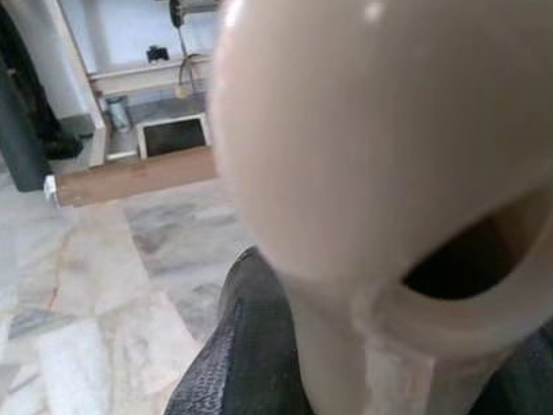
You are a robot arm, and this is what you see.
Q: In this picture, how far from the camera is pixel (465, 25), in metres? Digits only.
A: 0.046
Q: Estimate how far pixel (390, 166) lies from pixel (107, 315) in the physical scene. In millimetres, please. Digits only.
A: 1355
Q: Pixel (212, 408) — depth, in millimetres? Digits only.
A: 57
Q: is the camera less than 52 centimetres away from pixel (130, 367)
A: no
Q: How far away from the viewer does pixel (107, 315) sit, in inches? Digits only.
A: 51.8
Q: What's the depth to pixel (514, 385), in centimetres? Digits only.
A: 5.7
